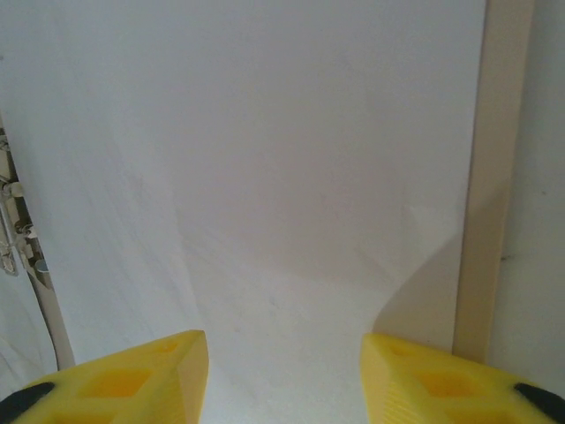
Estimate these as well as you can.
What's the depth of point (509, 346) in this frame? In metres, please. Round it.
0.07 metres, roughly.

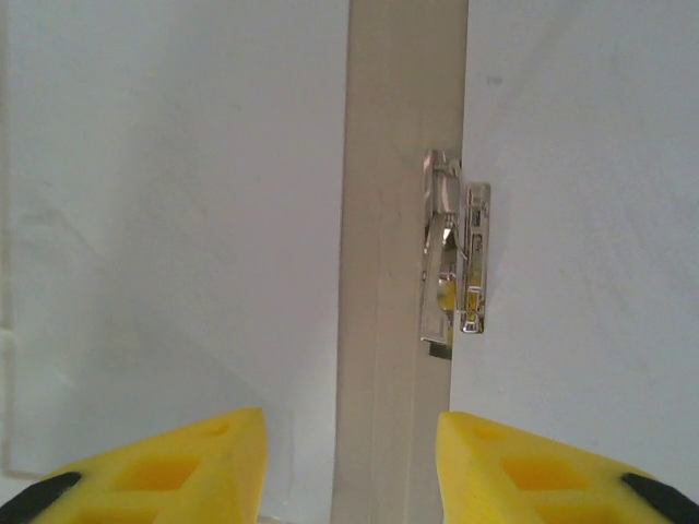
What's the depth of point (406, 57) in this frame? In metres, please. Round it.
0.21 metres, roughly.

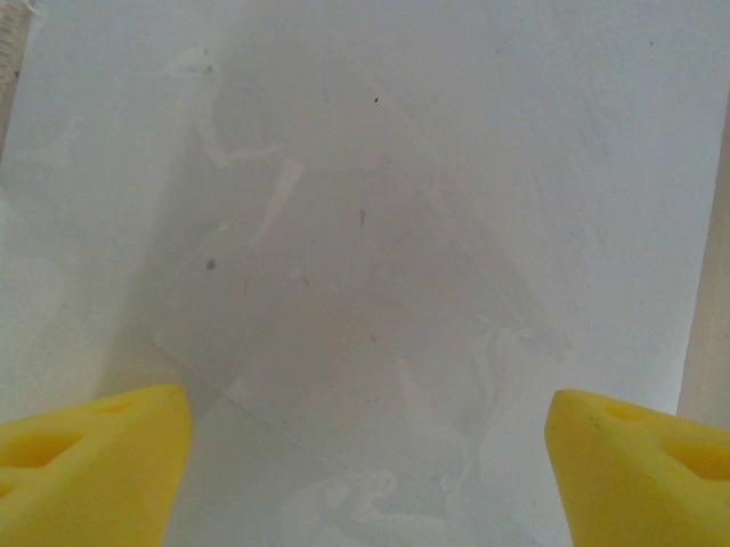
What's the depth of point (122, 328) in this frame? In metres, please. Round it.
0.09 metres, roughly.

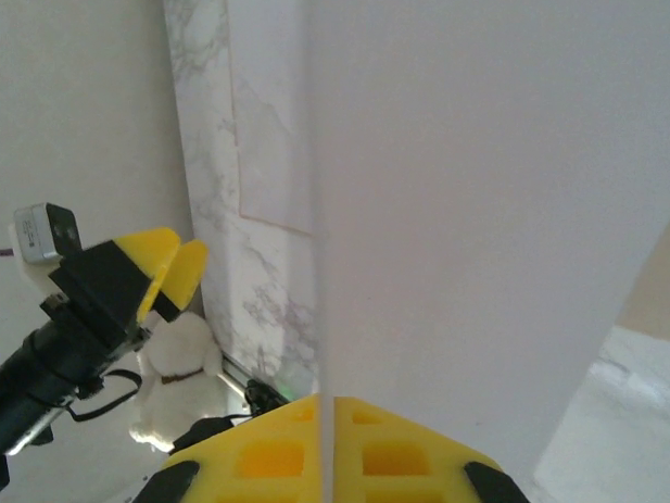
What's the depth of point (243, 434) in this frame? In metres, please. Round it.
0.07 metres, roughly.

